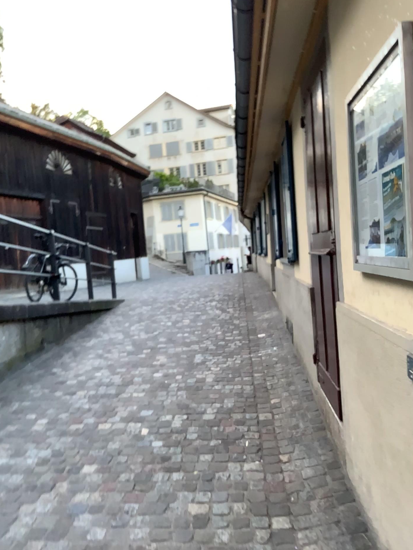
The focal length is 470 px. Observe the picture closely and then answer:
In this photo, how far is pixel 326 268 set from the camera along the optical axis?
3.26 metres

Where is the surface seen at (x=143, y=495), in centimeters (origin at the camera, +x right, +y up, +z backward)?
(-34, -119, -258)

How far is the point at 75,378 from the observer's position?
4598mm

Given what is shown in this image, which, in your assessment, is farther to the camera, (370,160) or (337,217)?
(337,217)

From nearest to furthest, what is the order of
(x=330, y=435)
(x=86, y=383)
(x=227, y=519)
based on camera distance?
(x=227, y=519) < (x=330, y=435) < (x=86, y=383)

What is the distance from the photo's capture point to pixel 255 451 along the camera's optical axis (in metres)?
2.96

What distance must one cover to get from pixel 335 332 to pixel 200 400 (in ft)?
4.66

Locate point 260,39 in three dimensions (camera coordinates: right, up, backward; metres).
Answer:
(0.32, 1.42, -2.83)

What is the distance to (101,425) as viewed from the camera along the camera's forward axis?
11.5 ft

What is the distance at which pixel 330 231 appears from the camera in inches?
121

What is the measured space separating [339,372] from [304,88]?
1.82 metres

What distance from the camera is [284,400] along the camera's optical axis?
12.2ft

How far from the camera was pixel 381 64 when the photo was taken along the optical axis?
4.96ft

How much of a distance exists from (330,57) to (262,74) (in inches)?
43.3

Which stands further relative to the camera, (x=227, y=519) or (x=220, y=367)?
(x=220, y=367)

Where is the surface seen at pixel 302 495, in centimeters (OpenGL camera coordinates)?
(49, -113, -246)

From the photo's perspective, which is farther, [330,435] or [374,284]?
[330,435]

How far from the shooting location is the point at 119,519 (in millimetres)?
2386

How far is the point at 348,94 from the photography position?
1972 mm

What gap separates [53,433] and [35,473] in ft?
1.77

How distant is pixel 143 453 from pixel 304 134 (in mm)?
2354

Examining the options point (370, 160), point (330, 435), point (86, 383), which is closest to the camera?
point (370, 160)

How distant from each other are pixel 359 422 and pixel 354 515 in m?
0.43
